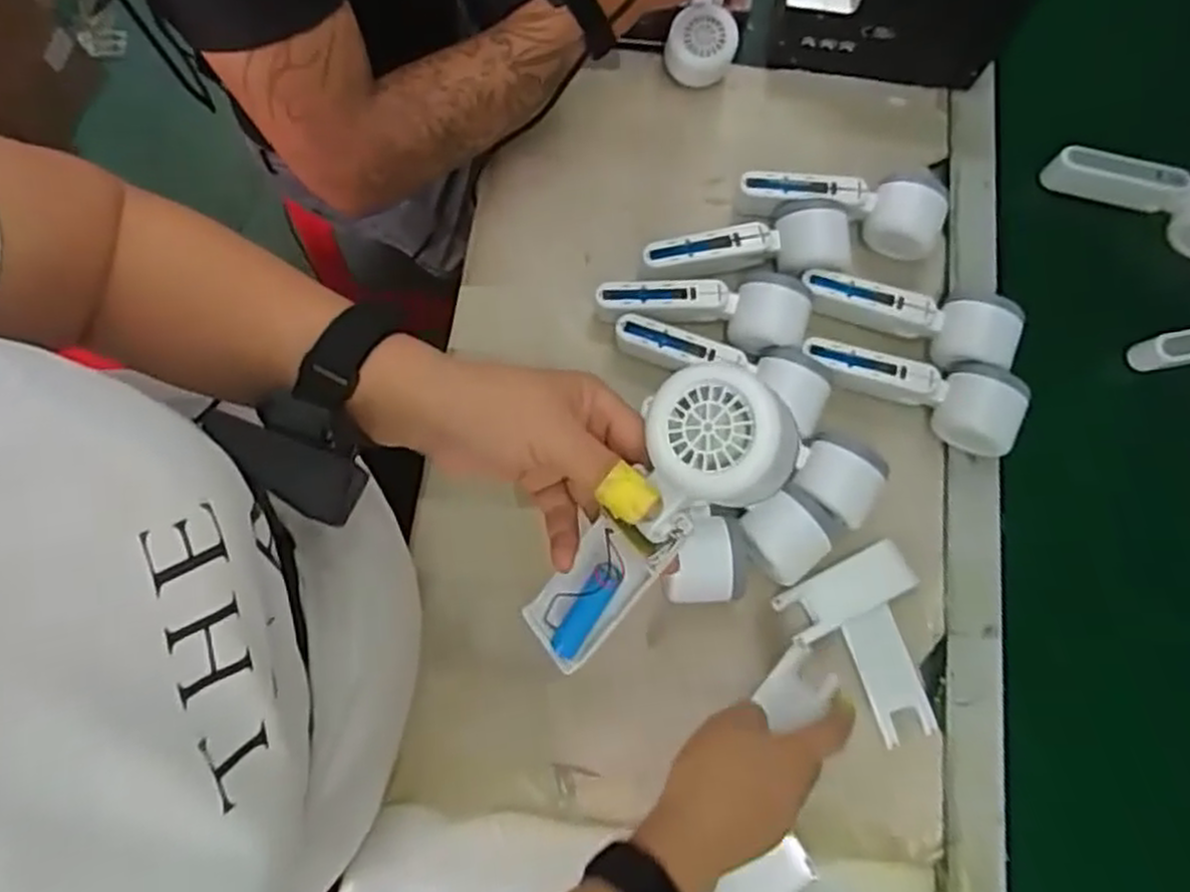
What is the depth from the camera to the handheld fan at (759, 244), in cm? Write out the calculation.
Edge pixels: (644, 248), (851, 243)
Actual size across the line of sight ≈ 17.2 cm
Size in pixels = √((851 - 644)² + (248 - 243)²) = 207 px
Focal length ≈ 780 px
Distance = focal length · actual size / size in pixels = 780 · 17.2 / 207 = 64.8 cm
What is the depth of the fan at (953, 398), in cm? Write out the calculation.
Edge pixels: (802, 349), (1023, 422)
Actual size across the line of sight ≈ 18.0 cm
Size in pixels = √((1023 - 802)² + (422 - 349)²) = 233 px
Distance = focal length · actual size / size in pixels = 780 · 18.0 / 233 = 60.3 cm
